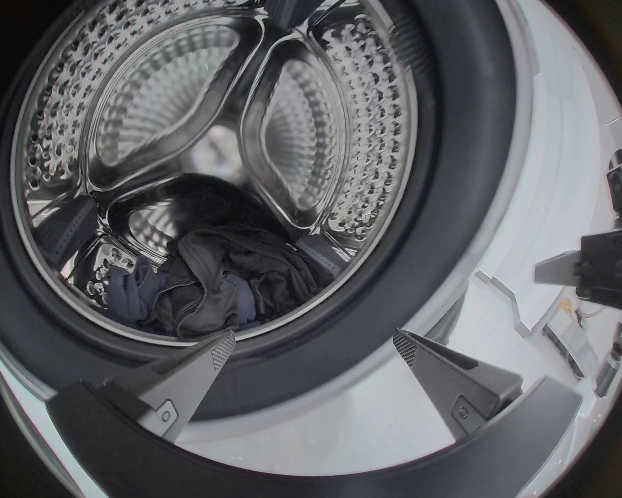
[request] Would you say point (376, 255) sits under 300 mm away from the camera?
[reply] Yes
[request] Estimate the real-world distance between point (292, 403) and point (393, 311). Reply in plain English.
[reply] Close to 112 mm.
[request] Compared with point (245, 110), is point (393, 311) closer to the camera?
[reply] Yes
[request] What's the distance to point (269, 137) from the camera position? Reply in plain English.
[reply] Point (269, 137) sits about 239 mm away.
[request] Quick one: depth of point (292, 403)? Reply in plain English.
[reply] Its depth is about 105 mm.
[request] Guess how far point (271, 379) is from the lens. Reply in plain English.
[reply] It's about 121 mm away.
